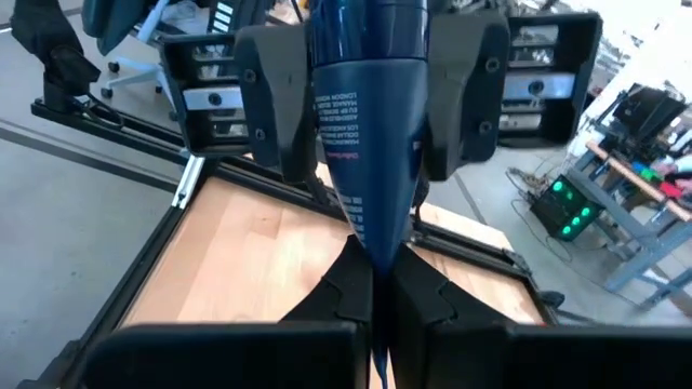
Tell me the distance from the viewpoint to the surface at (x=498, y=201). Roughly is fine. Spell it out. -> three hundred forty-seven centimetres
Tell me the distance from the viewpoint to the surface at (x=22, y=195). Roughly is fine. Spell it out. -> one hundred thirty-eight centimetres
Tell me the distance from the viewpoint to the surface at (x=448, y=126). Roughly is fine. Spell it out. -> nine centimetres
